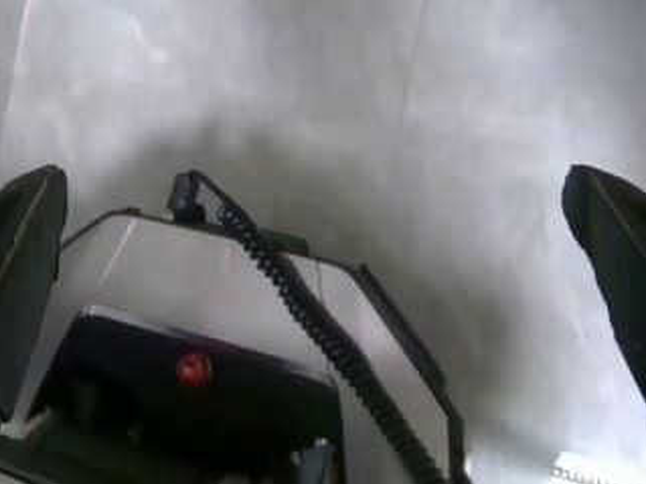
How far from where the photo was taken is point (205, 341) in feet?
1.88

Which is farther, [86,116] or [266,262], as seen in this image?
[86,116]

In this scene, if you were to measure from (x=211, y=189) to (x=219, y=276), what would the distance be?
9.6 cm

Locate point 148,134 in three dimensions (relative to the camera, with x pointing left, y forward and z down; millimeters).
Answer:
(236, 872, -145)

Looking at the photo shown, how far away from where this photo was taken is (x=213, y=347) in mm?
573

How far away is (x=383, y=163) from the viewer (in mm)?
800

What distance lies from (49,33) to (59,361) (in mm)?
530

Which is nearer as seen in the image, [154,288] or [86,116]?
[154,288]

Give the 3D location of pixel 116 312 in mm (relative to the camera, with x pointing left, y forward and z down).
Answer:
(188, 594, 64)

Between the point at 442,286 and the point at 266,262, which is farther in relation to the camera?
the point at 442,286

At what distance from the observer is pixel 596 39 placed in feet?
2.45

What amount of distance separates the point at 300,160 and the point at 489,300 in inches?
10.89

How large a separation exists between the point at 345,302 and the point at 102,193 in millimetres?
479

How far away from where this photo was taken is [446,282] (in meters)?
0.78

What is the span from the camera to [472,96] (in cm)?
77.7

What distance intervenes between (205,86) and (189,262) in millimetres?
356

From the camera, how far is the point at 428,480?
1.750 feet

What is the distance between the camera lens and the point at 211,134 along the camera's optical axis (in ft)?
2.79

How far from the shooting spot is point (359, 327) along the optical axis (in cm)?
54.8

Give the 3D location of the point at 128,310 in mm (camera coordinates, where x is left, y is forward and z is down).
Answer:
(177, 593, 62)

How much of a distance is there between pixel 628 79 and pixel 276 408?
1.698ft
